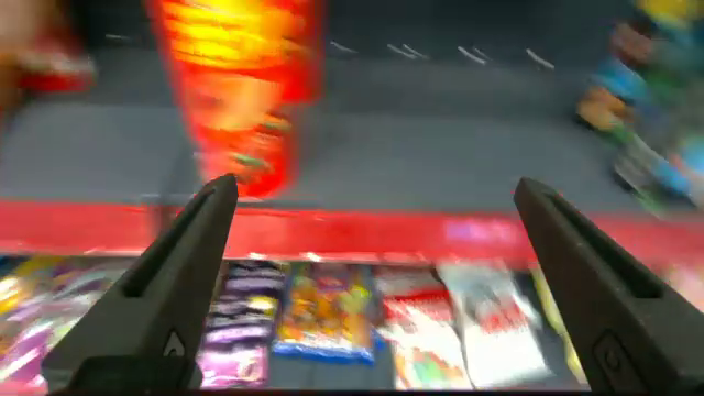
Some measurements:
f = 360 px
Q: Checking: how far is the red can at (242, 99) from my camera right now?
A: ~21.8 centimetres
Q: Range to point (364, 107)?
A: ~39.2 centimetres
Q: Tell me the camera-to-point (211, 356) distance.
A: ~56.8 centimetres
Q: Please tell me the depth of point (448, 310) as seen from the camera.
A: ~62.0 centimetres
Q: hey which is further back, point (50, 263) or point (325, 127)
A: point (50, 263)
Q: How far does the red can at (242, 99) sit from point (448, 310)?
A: ~52.5 centimetres
